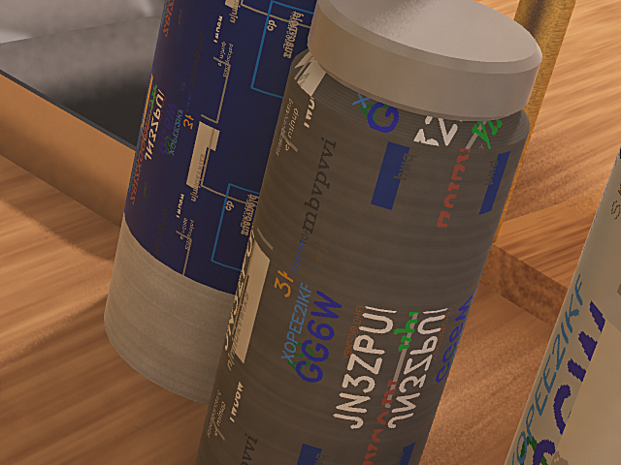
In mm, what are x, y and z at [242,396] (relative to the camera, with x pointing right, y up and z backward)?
(-18, -43, -369)

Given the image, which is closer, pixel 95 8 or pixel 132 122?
pixel 132 122

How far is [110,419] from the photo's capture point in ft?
1.366

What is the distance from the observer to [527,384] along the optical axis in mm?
491

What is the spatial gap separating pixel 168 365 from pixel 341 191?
0.124m

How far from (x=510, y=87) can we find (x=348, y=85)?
37 mm

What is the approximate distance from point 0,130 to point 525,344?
0.710 ft

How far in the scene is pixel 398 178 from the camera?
0.328 m

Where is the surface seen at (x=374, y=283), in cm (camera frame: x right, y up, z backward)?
(1.5, -1.2, -34.0)

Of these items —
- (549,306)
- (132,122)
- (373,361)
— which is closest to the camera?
(373,361)

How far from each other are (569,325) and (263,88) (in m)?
0.135

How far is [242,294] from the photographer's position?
14.47 inches

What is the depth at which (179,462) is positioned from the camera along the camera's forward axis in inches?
15.99

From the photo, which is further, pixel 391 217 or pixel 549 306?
pixel 549 306

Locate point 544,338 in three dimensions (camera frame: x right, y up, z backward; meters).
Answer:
(0.087, -0.039, -0.523)

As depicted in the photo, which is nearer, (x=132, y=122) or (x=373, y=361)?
(x=373, y=361)

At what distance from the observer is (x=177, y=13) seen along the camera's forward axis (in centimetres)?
40.2

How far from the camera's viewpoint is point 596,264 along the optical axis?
27.6 cm

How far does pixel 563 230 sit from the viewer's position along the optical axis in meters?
0.570

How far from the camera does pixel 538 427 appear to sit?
29.3 centimetres

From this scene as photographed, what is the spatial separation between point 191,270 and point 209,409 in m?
0.047

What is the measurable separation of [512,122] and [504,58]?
1.9cm

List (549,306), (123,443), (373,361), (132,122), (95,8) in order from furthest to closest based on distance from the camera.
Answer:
1. (95,8)
2. (132,122)
3. (549,306)
4. (123,443)
5. (373,361)
